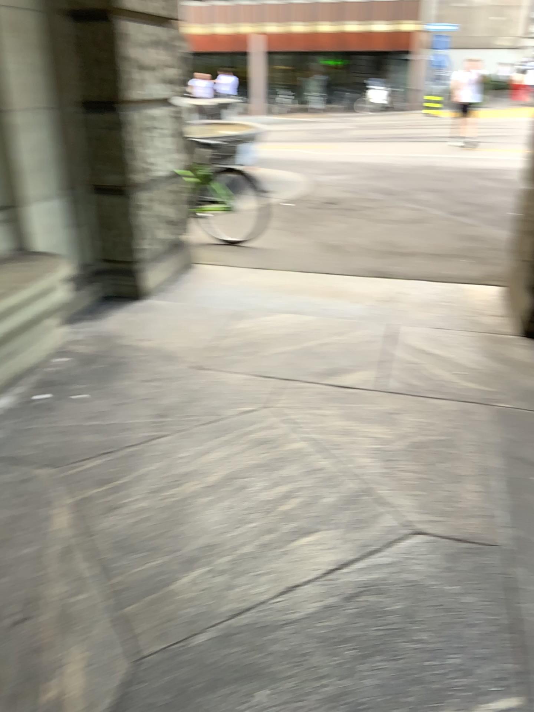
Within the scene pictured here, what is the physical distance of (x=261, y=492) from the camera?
225 cm

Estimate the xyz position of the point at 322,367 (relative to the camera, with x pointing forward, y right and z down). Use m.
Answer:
(3.21, 0.31, 0.10)

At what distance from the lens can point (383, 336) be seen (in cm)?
358

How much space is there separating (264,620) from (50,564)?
714mm

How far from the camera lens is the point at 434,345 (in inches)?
137

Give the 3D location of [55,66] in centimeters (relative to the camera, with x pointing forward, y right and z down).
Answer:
(343, -121, -162)

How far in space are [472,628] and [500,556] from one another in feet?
1.08

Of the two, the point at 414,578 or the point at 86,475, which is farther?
the point at 86,475

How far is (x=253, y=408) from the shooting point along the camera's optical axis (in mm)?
2809

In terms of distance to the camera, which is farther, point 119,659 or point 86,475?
point 86,475

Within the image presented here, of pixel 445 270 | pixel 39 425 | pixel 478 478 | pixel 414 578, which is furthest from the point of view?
pixel 445 270

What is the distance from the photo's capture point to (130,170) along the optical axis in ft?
12.9

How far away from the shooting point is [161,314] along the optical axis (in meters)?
3.92

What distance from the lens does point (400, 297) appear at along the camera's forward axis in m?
4.25

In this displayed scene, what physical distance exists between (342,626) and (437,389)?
5.04ft

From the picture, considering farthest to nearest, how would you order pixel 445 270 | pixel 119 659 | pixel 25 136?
pixel 445 270
pixel 25 136
pixel 119 659

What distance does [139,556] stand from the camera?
1938 millimetres

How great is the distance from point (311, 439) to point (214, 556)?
78 cm

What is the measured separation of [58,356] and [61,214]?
0.95m

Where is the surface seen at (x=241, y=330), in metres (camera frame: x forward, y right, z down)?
(3.66, -0.15, -0.11)

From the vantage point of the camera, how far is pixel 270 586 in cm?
183

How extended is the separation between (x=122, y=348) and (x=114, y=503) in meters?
1.39
